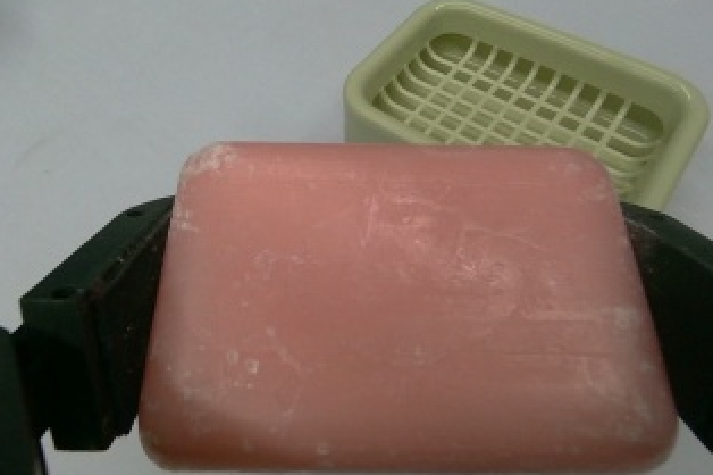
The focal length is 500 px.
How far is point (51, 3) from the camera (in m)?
0.302
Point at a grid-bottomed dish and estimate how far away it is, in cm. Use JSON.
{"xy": [530, 94], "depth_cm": 21.7}
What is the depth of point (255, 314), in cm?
7.1
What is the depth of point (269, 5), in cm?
28.2
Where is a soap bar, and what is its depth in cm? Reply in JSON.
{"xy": [407, 303], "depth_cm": 7.1}
